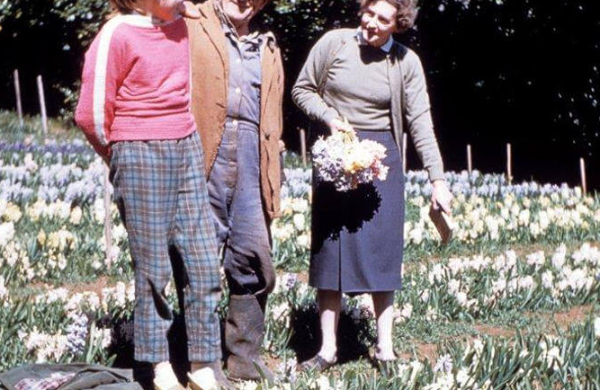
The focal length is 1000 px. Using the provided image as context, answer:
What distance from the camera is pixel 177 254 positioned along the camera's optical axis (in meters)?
4.00

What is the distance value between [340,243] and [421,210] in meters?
4.03

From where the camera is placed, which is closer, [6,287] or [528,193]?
[6,287]

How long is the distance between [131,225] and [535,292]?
132 inches

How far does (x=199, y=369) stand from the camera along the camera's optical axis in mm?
4046

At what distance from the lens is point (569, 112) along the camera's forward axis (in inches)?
618

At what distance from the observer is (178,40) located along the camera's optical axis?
3.88 metres

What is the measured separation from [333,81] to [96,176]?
4.91 meters

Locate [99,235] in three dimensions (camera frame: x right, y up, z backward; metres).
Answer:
(-1.43, -0.29, -7.22)

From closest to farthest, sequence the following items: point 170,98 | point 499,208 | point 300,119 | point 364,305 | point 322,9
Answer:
1. point 170,98
2. point 364,305
3. point 499,208
4. point 322,9
5. point 300,119

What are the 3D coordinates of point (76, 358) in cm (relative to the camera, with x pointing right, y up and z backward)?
(-99, -72, -449)

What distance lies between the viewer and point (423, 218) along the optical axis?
859cm

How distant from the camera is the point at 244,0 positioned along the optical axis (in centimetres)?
425

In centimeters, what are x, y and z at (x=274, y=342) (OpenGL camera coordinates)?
(-13, -74, -503)

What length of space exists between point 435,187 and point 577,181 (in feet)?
39.6

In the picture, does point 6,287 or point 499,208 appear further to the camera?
point 499,208

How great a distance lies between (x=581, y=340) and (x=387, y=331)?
0.92 m

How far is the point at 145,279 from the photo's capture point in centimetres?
387

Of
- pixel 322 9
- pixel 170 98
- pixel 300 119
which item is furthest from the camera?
pixel 300 119

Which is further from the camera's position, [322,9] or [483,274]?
[322,9]

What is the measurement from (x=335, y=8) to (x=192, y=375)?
11.5 metres

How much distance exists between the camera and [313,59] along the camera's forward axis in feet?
15.6

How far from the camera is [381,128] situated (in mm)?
4758
